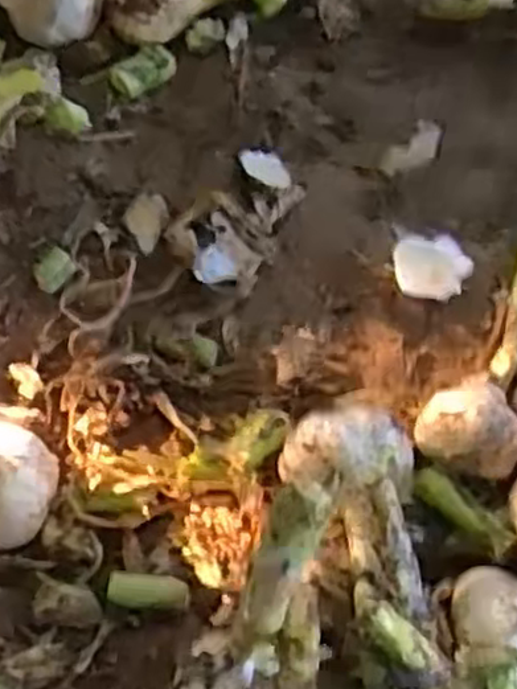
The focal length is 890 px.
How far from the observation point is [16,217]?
1.520ft

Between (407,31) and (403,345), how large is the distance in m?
0.184

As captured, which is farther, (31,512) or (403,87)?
(403,87)

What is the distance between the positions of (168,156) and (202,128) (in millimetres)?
24

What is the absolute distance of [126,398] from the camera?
41.8 centimetres

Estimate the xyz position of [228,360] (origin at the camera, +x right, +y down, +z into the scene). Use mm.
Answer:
(-15, 8, 433)

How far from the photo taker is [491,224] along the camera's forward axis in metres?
0.450

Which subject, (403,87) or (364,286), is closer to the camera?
(364,286)

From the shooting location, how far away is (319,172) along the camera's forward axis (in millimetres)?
468

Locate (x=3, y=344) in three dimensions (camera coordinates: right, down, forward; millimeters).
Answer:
(-125, 0, 436)

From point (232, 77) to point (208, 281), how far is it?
0.128m

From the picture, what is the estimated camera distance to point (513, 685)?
257mm

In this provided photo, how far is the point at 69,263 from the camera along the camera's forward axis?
17.30 inches

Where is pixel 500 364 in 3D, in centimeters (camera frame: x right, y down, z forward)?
(11.1, 0.9, 40.8)

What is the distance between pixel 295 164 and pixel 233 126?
0.041 metres

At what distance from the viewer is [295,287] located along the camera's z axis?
444 millimetres

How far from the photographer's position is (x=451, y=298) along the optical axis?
17.15 inches

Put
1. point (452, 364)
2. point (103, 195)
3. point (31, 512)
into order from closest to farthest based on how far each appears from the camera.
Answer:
point (31, 512)
point (452, 364)
point (103, 195)

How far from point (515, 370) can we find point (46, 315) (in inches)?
9.02

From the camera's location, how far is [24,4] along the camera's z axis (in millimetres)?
481

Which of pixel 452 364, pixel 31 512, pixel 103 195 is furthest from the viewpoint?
pixel 103 195

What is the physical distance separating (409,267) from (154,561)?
182mm

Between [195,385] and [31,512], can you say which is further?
[195,385]
